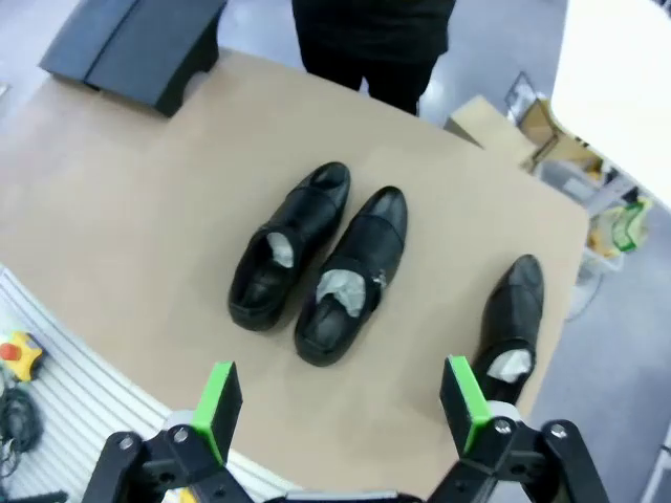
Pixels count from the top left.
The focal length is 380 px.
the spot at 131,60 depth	1.8 ft.
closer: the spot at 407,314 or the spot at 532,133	The spot at 407,314.
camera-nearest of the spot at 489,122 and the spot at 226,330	The spot at 226,330.
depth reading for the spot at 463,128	4.6 ft.
